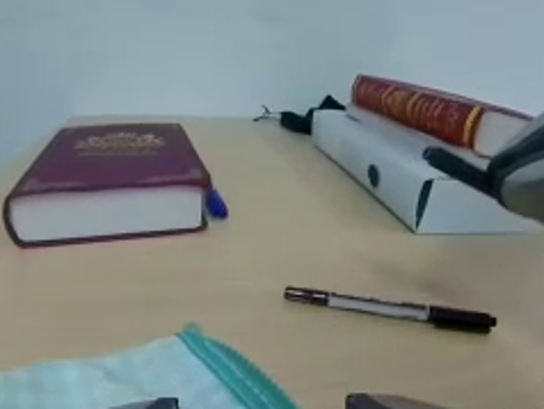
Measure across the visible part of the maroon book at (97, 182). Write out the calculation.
True span ≈ 15.0 cm
Edge pixels: (12, 190), (206, 172)
Span in pixels = √((206 - 12)² + (190 - 172)²) = 195 px
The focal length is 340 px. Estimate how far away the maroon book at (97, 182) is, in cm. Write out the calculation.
Distance = focal length · true span / span in pixels = 340 · 15.0 / 195 = 26.2 cm
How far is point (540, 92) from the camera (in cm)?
82.0
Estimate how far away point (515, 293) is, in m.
0.24
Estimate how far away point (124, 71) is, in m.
0.65
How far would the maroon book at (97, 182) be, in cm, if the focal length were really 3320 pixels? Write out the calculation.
Distance = focal length · true span / span in pixels = 3320 · 15.0 / 195 = 255.4 cm
